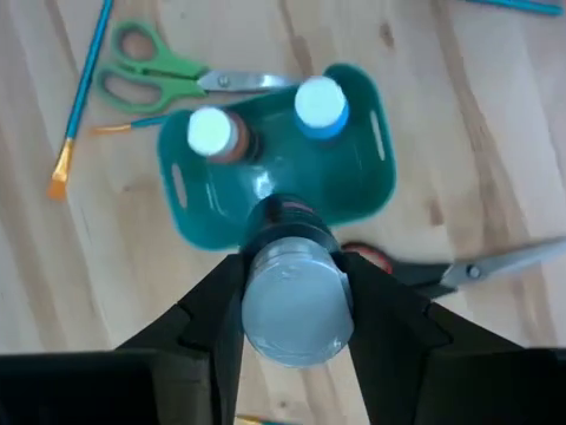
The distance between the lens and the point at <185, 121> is 27.3 centimetres.
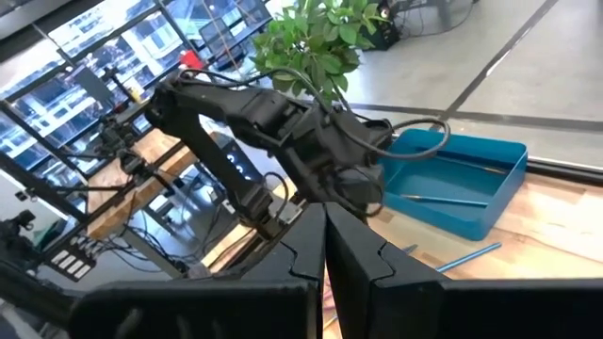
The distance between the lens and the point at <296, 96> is 53.7 centimetres.
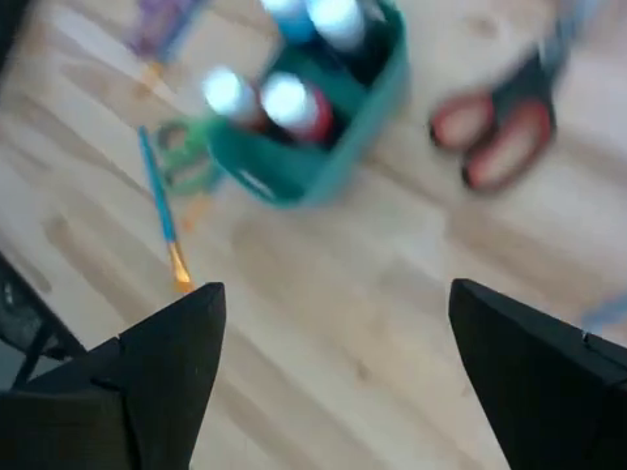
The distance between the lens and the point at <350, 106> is 33.5 centimetres.
